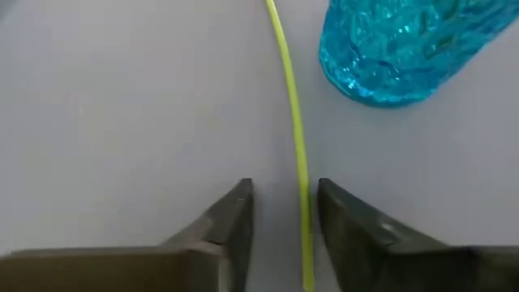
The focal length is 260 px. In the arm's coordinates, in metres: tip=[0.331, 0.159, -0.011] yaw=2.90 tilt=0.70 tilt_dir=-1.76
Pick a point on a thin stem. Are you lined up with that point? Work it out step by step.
Thin stem: pixel (298, 139)
Where the gripper would land, going straight down: (286, 194)
Offset right in the image ≈ 0.005 m
Offset up in the image ≈ 0.020 m
Image right, in the arm's axes = (cos(yaw), sin(yaw)) = (cos(2.90), sin(2.90)) = (-0.971, 0.239)
Image up, in the arm's axes = (-sin(yaw), cos(yaw)) = (-0.239, -0.971)
Move = offset right × image right + offset up × image up = 0.005 × (-0.971, 0.239) + 0.020 × (-0.239, -0.971) = (-0.010, -0.018) m
New position = tip + move = (0.331, 0.159) + (-0.010, -0.018) = (0.321, 0.141) m
Distance to move = √((-0.010)² + (-0.018)²) = 0.021 m
Lined up (within 0.02 m)? 0.021 ≥ 0.02, so no
